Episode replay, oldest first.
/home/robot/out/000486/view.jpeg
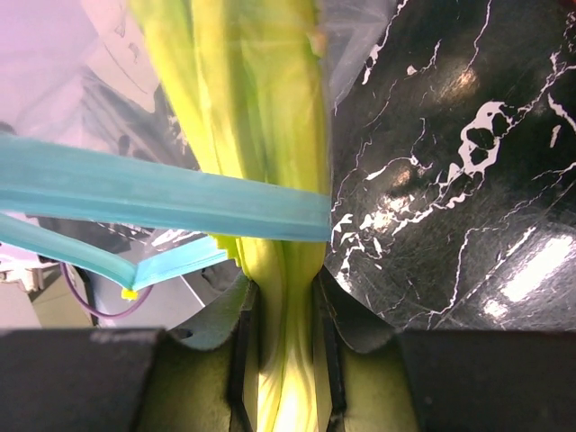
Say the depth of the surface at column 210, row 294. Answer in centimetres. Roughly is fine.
approx. 45 cm
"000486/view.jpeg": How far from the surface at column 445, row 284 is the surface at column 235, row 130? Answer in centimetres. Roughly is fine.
approx. 20 cm
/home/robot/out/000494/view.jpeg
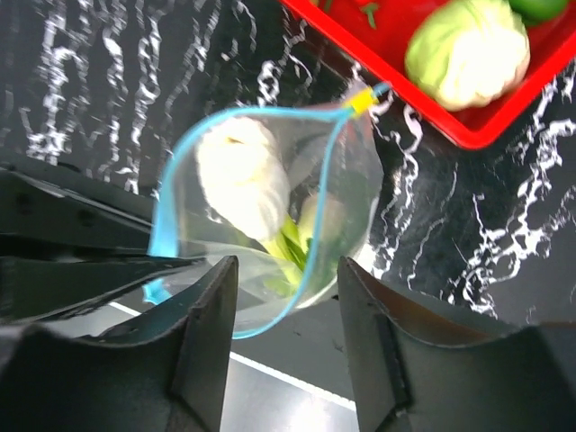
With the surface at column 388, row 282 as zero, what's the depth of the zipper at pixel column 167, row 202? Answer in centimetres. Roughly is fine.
approx. -23 cm
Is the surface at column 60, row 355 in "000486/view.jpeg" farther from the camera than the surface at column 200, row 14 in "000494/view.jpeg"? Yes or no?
no
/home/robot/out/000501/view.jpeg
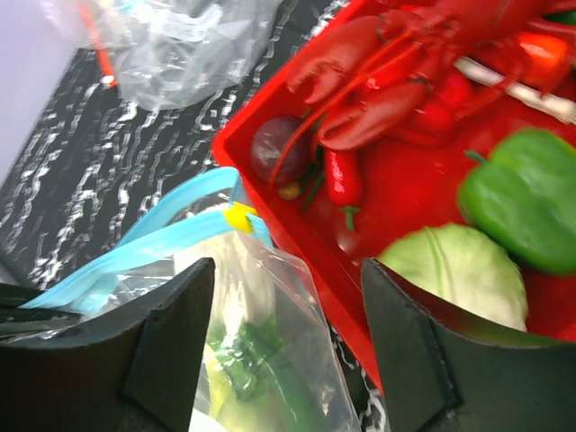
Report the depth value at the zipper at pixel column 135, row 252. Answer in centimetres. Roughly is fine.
approx. 15 cm
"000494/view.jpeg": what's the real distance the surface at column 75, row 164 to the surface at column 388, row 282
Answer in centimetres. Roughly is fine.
approx. 45 cm
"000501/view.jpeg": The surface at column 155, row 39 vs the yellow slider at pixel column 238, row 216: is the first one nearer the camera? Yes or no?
no
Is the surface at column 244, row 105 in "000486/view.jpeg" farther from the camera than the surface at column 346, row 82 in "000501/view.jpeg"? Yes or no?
no
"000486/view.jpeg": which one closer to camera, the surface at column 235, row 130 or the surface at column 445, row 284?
the surface at column 235, row 130
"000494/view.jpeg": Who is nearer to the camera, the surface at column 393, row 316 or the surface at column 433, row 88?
the surface at column 393, row 316
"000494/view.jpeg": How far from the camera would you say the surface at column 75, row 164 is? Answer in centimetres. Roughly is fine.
approx. 49 cm
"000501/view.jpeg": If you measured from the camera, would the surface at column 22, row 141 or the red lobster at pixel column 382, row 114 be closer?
the red lobster at pixel column 382, row 114
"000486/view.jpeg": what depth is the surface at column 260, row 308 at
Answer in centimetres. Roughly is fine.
approx. 9 cm
